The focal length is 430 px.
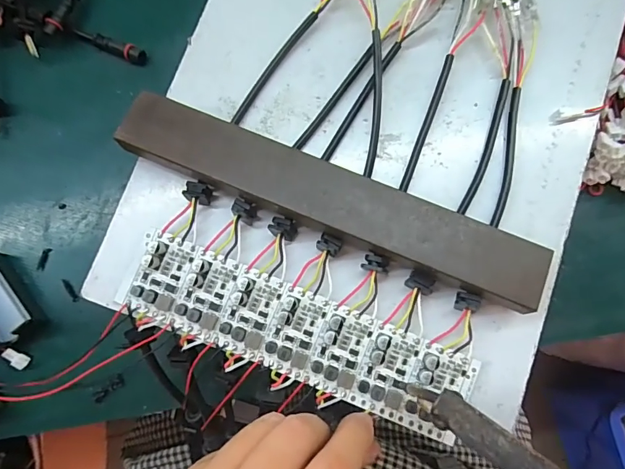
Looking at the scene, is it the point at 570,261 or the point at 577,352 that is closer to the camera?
the point at 570,261

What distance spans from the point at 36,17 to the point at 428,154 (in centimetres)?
25.7

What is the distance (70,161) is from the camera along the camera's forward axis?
0.889ft

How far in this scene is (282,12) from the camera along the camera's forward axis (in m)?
0.233

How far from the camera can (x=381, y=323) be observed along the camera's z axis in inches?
8.02

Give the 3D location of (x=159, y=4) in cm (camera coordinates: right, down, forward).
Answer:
(-9.8, -14.9, 28.2)

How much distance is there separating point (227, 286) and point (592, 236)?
209 mm

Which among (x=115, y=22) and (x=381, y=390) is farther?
(x=115, y=22)

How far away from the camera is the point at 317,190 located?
0.659 feet

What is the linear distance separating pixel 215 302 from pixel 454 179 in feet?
0.443

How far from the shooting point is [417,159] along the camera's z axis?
0.218 metres

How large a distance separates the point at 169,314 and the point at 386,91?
16.0cm

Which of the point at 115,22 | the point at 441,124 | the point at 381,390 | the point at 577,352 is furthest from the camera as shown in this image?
the point at 577,352

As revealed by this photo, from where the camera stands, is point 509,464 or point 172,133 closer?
point 509,464

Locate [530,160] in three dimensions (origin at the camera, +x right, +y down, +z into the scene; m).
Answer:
(0.112, -0.038, 0.213)

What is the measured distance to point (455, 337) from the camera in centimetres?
19.8

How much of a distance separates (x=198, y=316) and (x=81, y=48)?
194mm

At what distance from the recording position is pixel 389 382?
0.654 feet

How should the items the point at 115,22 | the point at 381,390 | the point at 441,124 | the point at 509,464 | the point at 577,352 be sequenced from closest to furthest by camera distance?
the point at 509,464 < the point at 381,390 < the point at 441,124 < the point at 115,22 < the point at 577,352

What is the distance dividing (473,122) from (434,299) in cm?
9.5

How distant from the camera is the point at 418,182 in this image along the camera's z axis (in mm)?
216

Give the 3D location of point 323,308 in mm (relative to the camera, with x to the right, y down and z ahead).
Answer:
(5, 36, 208)

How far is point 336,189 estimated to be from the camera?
201mm
